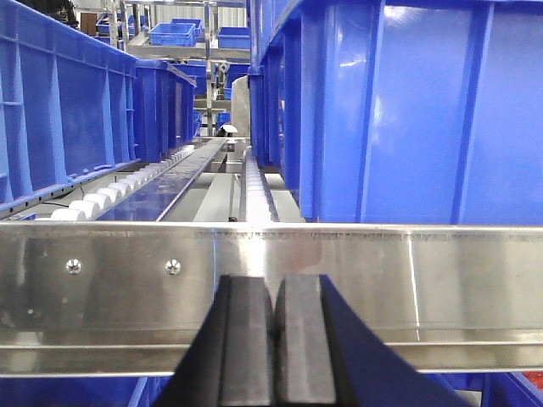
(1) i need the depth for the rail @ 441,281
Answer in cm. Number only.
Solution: 26.5
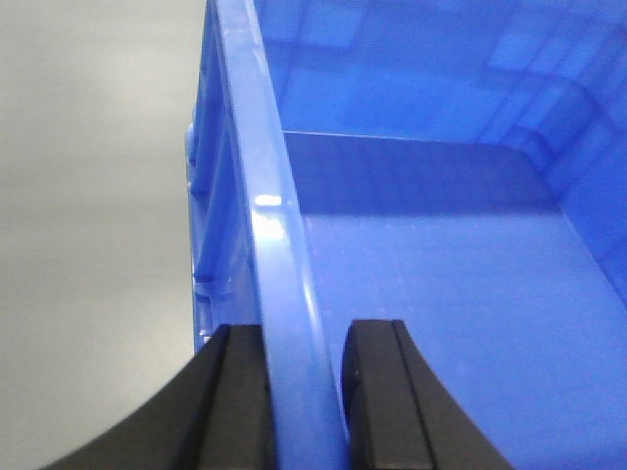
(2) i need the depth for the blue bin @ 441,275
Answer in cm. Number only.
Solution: 34.3
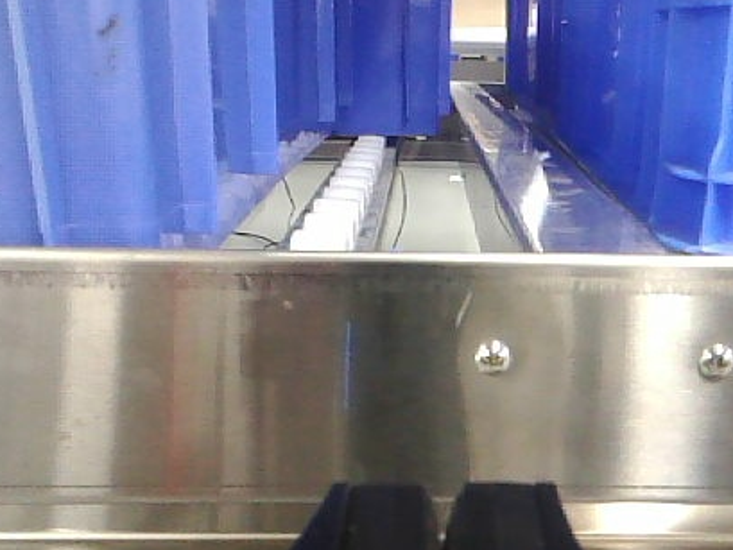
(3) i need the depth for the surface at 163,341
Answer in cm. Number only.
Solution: 22.3
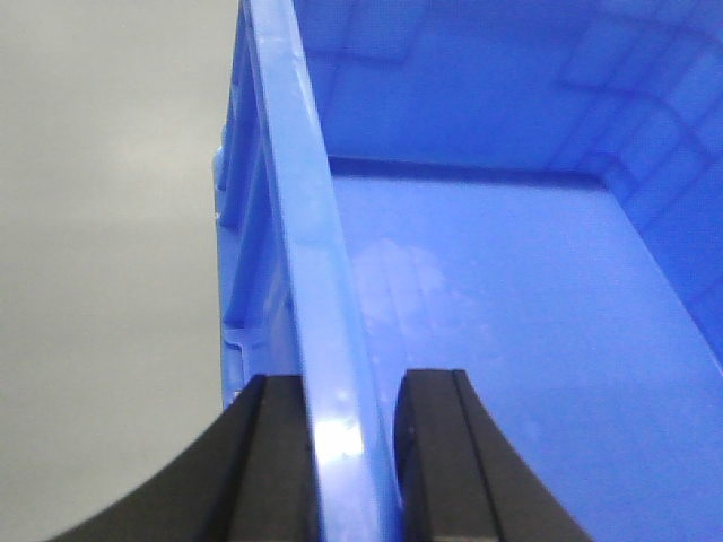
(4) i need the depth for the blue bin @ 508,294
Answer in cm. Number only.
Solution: 36.4
